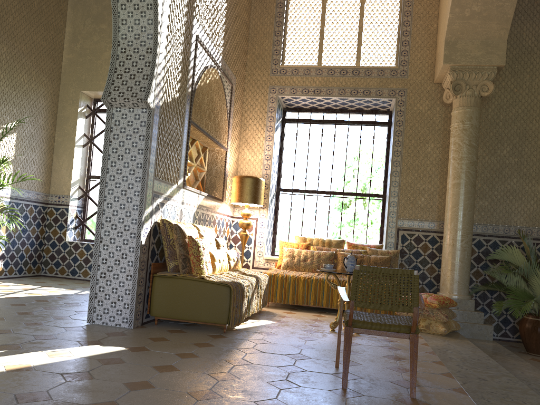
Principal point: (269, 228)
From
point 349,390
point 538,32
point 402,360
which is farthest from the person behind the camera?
point 538,32

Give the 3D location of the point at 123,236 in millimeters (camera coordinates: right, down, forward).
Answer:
(-2062, 112, 6579)

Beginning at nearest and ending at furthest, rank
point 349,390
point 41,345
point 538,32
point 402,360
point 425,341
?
point 349,390 → point 41,345 → point 402,360 → point 425,341 → point 538,32

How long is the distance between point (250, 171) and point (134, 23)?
5.25m

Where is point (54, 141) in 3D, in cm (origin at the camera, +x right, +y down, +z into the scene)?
(-574, -233, 1244)

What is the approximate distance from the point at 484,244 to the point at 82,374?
9.00m

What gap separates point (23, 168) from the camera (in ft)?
37.3

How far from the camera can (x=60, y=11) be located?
40.4 feet

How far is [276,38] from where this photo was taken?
11499 mm

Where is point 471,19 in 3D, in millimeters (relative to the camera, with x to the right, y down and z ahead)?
(4042, -4206, 9381)

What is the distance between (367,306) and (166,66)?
15.6 ft

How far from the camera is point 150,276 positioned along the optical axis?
7.01 m

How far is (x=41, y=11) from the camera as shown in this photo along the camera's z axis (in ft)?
38.0

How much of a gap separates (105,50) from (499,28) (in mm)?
9449

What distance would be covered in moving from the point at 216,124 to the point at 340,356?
5.60 m

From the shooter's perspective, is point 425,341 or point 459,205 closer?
point 425,341

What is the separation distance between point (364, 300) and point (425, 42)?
851 centimetres

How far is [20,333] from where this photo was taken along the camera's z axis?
5.70m

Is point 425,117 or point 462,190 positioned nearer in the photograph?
point 462,190

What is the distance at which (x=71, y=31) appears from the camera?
1251cm

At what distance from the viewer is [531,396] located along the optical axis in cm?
481

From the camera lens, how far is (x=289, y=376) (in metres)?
4.78

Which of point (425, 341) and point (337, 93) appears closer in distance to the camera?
point (425, 341)
